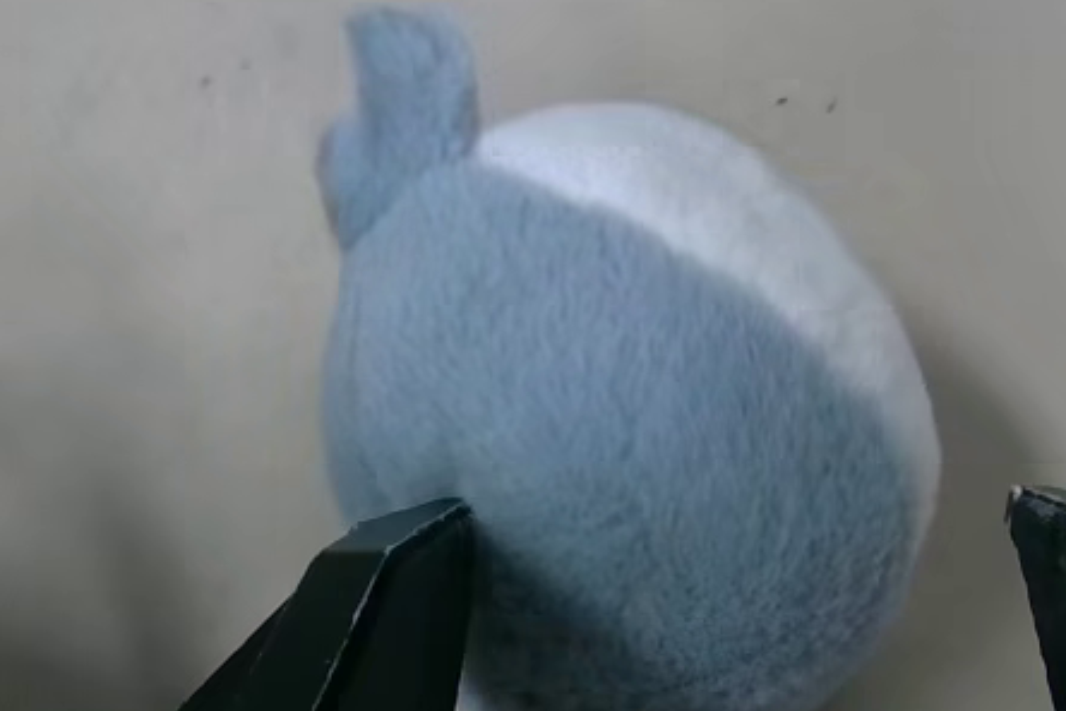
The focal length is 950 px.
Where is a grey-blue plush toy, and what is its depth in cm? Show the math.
Pixel: (606, 335)
Edge pixels: (335, 322), (917, 546)
Apparent size = √((917 − 335)² + (546 − 322)²) = 624 px
Actual size ≈ 6.5 cm
Depth = focal length × actual size / apparent size = 950 × 6.5 / 624 = 9.9 cm
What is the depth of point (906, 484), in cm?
9.1
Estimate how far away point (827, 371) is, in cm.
8.9
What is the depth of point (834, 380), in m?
0.089
